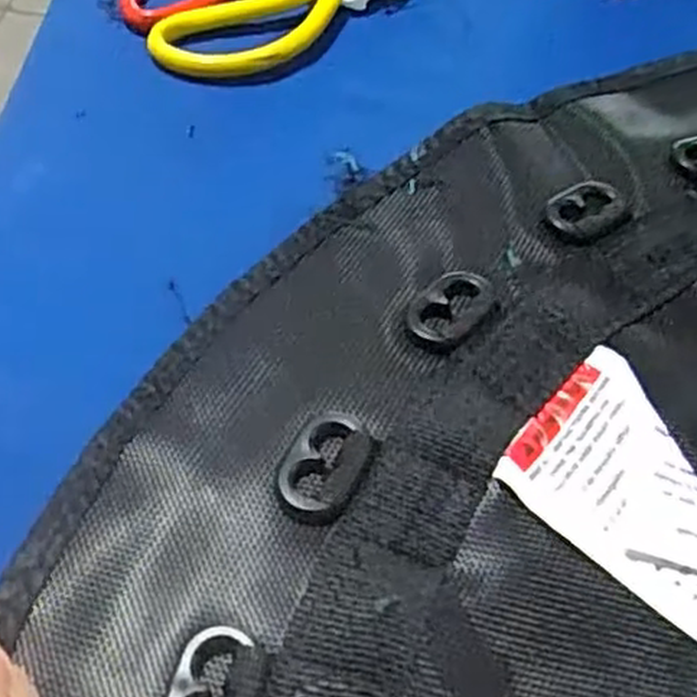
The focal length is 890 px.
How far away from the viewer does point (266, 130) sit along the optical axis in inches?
16.57

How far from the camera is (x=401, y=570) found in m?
0.284

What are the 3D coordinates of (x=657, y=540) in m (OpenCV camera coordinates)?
(0.100, 0.062, 0.295)

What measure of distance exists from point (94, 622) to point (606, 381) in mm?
197

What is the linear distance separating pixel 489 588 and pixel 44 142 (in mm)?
279

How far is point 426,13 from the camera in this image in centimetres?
48.5

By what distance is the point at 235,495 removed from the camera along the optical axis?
11.66 inches

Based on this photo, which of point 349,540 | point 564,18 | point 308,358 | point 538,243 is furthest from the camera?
point 564,18

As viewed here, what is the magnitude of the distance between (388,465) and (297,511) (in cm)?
3.5

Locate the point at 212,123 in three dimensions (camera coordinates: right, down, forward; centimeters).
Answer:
(-6.5, -10.8, 42.2)

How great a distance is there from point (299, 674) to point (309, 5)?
34.4 centimetres

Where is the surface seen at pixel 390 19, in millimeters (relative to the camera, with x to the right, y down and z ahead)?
(23, -178, 476)

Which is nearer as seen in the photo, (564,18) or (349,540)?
(349,540)

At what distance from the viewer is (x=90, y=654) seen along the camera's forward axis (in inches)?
10.25

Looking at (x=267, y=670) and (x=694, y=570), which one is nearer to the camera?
(x=267, y=670)

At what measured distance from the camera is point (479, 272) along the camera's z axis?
359 millimetres

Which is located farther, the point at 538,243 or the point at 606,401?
the point at 538,243

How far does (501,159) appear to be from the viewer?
40.2 centimetres

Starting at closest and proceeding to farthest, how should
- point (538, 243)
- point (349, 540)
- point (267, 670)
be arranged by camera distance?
point (267, 670) → point (349, 540) → point (538, 243)

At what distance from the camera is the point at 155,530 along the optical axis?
0.288m

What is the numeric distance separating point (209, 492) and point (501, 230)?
16.7 centimetres

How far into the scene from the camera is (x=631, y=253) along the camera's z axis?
14.72 inches

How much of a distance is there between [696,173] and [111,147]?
270 mm
